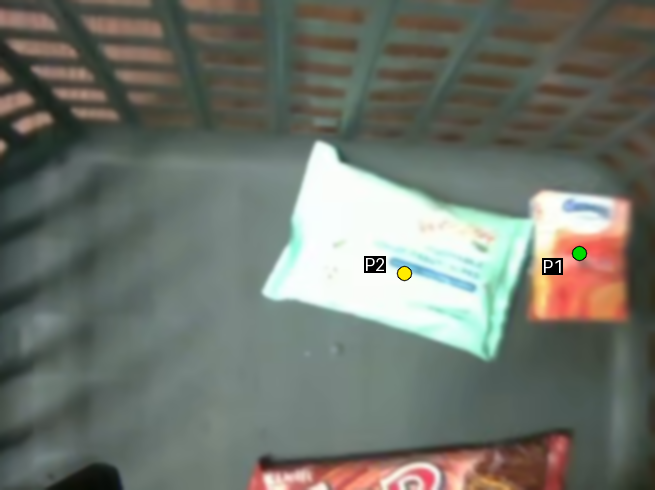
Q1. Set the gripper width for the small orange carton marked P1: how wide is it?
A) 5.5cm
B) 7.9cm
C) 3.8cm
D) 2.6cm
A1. A

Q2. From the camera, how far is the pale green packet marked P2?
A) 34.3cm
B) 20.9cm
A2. A

